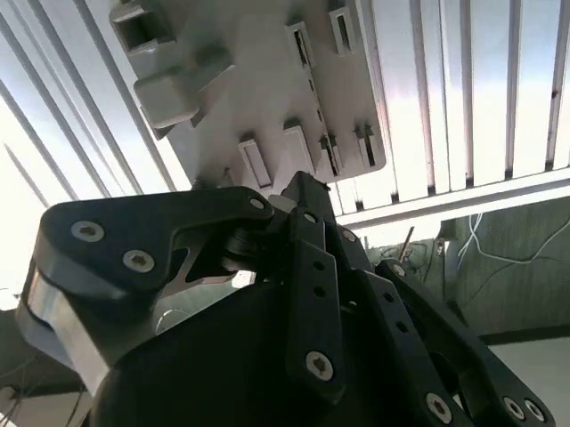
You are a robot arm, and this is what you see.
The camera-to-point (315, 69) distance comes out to 319 mm.
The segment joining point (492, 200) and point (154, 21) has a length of 381 mm.
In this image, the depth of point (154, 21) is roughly 291 mm.
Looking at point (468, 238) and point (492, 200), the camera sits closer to point (492, 200).
